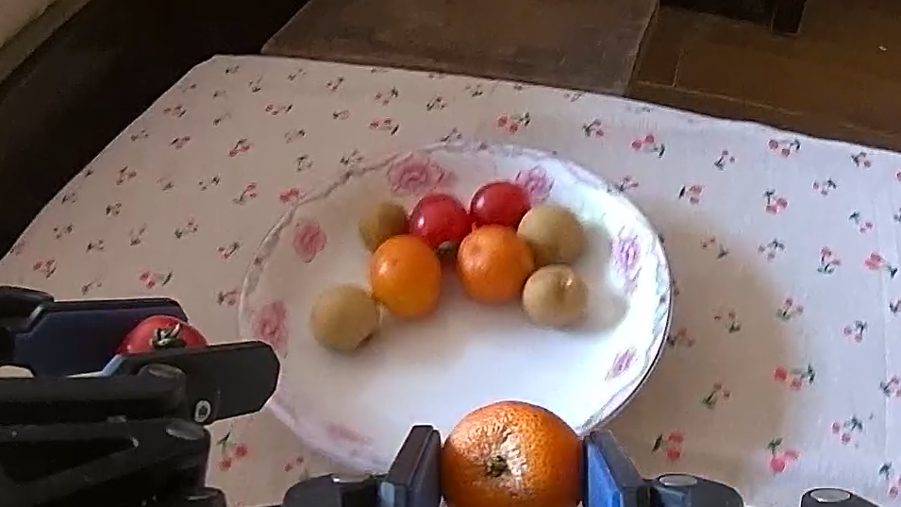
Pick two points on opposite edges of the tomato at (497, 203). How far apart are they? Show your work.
Physical size ~ 2.8 cm
Edges: (471, 202), (529, 205)
Apparent size = sqrt((529 - 471)**2 + (205 - 202)**2) = 58 px
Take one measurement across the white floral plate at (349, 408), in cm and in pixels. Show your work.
Physical size ~ 18.3 cm
Edges: (249, 338), (665, 258)
Apparent size = sqrt((665 - 249)**2 + (338 - 258)**2) = 424 px
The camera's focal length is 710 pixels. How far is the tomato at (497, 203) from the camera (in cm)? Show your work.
Distance from the camera = focal length * physical size / apparent size = 710 * 2.8 / 58 = 34.3 cm
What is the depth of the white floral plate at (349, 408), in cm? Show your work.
Distance from the camera = focal length * physical size / apparent size = 710 * 18.3 / 424 = 30.6 cm
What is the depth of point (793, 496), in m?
0.26
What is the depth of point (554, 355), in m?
0.30
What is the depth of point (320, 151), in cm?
41.7
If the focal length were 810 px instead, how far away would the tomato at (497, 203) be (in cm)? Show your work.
Distance from the camera = focal length * physical size / apparent size = 810 * 2.8 / 58 = 39.1 cm
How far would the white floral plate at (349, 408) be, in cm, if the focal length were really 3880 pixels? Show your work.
Distance from the camera = focal length * physical size / apparent size = 3880 * 18.3 / 424 = 167.5 cm
